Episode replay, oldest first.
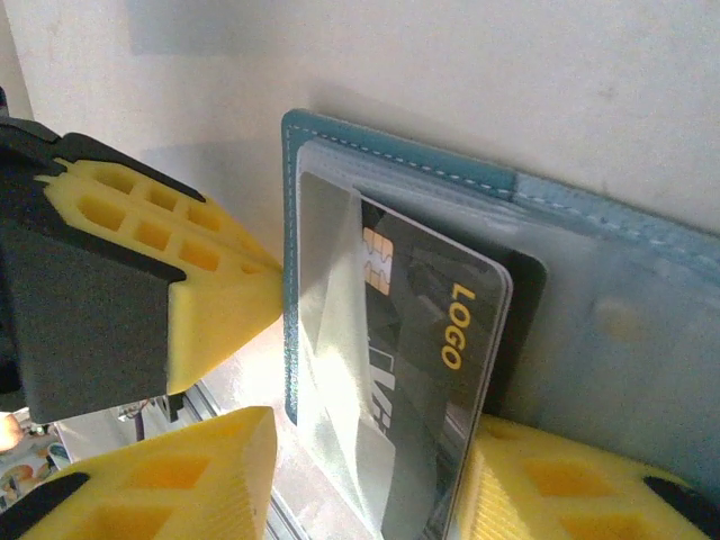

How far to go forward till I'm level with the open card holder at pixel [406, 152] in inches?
0.7 inches
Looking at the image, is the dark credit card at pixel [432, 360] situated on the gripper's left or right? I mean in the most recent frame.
Right
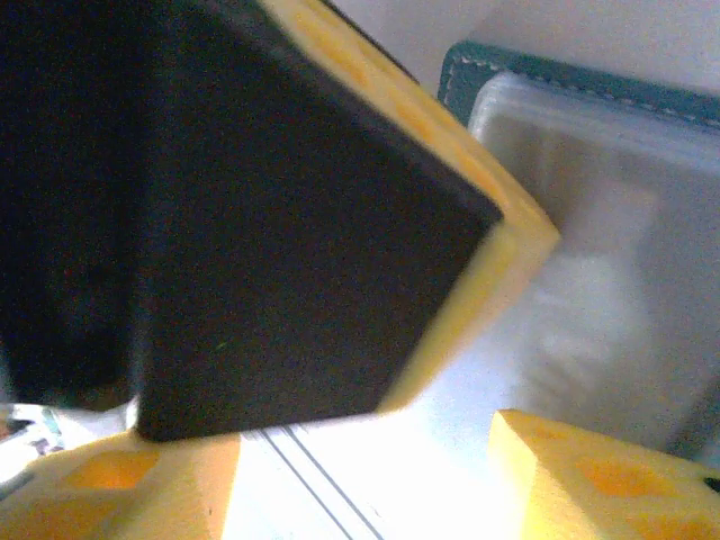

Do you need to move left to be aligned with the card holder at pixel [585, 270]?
No
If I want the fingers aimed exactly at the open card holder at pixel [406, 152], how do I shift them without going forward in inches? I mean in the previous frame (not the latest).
Right: 0.3 inches, up: 2.1 inches
